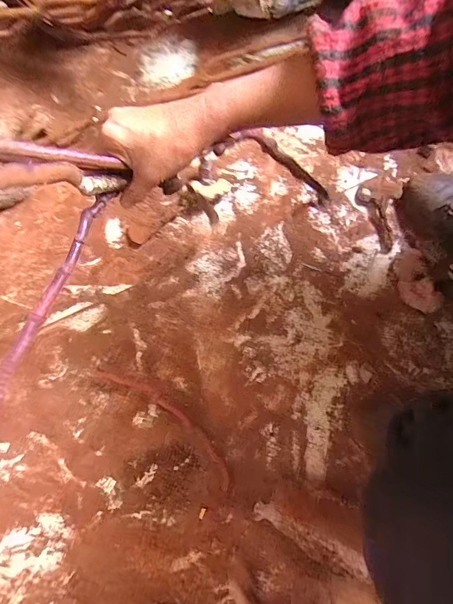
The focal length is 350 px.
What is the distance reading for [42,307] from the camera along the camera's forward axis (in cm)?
28.4

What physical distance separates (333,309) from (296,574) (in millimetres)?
362

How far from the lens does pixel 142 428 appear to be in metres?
0.512

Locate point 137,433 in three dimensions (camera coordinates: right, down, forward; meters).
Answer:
(-0.129, 0.189, 0.512)

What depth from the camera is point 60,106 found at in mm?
600

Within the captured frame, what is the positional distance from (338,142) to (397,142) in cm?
4.9

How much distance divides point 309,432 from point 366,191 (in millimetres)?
386

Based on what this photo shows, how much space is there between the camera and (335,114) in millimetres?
257

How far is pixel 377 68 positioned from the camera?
0.785 feet

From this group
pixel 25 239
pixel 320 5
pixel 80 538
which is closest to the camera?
pixel 80 538

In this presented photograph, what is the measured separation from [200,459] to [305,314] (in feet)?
0.854

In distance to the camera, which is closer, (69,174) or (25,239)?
(69,174)

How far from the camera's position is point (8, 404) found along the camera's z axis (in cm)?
51.7

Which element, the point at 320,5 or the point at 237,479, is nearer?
the point at 237,479

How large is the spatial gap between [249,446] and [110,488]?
0.676 ft

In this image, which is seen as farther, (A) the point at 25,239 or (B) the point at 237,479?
(A) the point at 25,239

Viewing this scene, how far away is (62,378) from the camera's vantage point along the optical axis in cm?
52.5

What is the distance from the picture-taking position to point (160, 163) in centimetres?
29.1

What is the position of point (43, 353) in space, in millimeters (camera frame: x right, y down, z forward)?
(-278, 77, 529)

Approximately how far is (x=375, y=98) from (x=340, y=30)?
5.2cm

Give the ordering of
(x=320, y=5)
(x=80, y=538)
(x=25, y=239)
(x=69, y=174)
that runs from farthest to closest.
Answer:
(x=320, y=5)
(x=25, y=239)
(x=80, y=538)
(x=69, y=174)

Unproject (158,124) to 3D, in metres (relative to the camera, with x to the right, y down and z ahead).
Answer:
(-0.056, -0.144, 0.281)

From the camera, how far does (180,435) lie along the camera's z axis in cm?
51.1
